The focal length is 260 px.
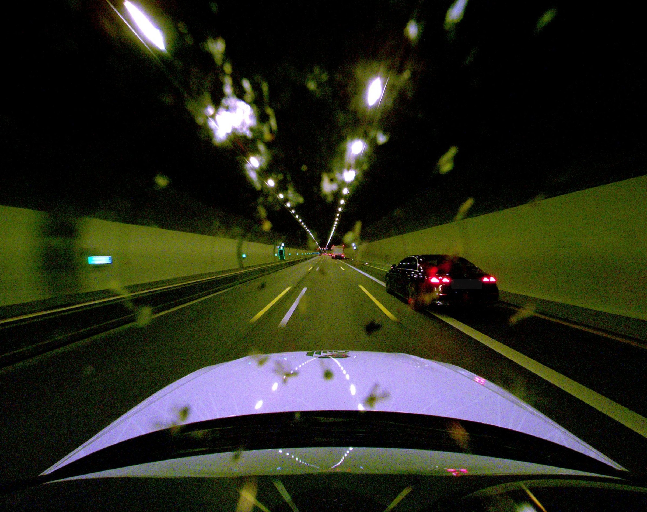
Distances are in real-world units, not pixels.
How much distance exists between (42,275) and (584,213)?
1692cm

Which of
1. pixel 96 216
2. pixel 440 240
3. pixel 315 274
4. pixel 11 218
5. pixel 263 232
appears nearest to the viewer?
pixel 11 218

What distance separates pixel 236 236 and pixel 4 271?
20.1 meters

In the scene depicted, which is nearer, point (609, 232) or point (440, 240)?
point (609, 232)

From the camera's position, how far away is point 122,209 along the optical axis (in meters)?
12.3

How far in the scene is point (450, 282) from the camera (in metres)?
5.53

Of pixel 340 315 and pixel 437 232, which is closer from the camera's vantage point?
pixel 340 315

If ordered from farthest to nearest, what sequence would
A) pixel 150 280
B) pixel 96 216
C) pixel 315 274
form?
pixel 315 274, pixel 150 280, pixel 96 216

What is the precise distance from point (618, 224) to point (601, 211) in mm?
472

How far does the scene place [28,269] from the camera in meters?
8.79

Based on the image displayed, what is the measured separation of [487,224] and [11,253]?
16900 mm

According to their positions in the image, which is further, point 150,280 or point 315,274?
point 315,274

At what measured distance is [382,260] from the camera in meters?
32.0

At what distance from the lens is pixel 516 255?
30.5 ft

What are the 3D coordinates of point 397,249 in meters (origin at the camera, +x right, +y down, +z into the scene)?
(7.16, -0.62, 25.24)

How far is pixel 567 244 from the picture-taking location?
23.9 ft

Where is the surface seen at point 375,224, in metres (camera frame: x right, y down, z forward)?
(5.93, -3.48, 29.35)

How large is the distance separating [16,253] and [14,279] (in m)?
0.87

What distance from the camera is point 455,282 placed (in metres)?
4.89

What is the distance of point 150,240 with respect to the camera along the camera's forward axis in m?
14.9

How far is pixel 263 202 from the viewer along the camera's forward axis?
2662cm

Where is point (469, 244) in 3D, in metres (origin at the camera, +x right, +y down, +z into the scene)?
(6.93, -0.55, 12.29)

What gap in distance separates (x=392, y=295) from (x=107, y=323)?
7937 mm
